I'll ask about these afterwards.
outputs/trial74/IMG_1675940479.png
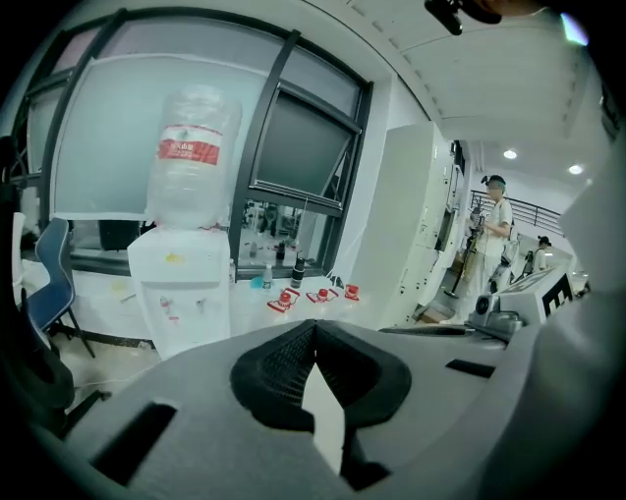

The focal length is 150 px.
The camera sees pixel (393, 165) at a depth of 39.0 in.
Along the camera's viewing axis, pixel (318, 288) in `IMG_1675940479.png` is 51.9 in out.
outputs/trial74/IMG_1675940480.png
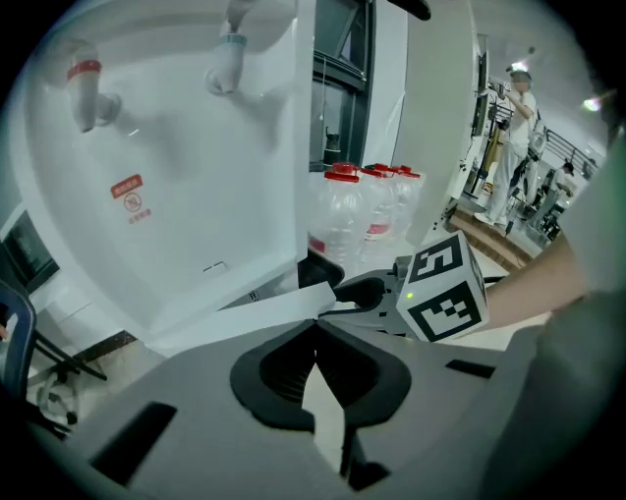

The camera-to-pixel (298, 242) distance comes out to 9.2 in.
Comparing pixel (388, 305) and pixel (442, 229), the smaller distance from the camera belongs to pixel (388, 305).
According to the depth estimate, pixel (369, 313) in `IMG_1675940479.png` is 44.2 in from the camera.
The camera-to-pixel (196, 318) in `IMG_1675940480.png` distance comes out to 6.4 in.
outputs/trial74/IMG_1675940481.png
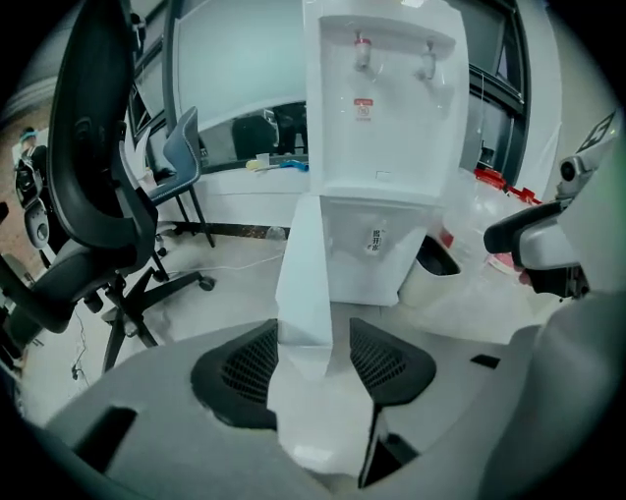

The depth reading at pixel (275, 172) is 25.4 in.
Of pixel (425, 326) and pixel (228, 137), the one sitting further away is pixel (228, 137).
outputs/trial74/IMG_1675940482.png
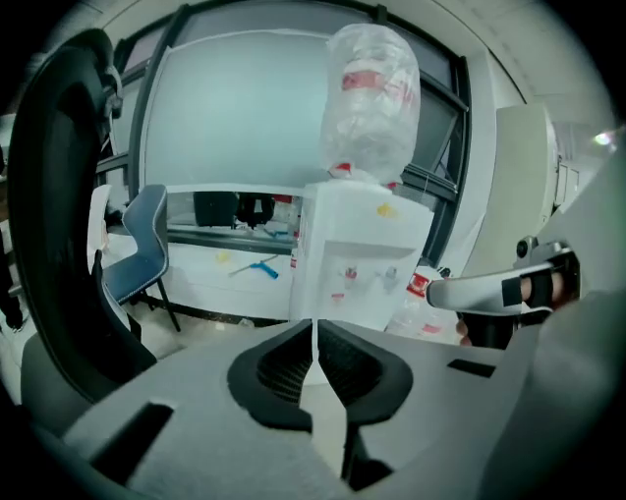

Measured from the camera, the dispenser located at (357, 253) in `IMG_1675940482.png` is 12.6 in away.
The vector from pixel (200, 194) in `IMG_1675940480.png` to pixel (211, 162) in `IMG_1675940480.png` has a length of 1.4 in.
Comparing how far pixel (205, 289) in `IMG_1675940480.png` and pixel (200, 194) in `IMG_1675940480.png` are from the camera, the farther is pixel (205, 289) in `IMG_1675940480.png`.
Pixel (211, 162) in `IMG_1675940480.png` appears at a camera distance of 4.8 in.
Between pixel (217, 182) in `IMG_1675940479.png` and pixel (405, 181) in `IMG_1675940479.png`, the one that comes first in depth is pixel (217, 182) in `IMG_1675940479.png`.
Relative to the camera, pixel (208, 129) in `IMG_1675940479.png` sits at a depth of 11.7 in.
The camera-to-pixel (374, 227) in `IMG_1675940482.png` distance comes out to 11.1 in.
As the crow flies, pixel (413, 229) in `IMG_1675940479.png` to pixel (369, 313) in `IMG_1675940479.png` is 29.1 in.
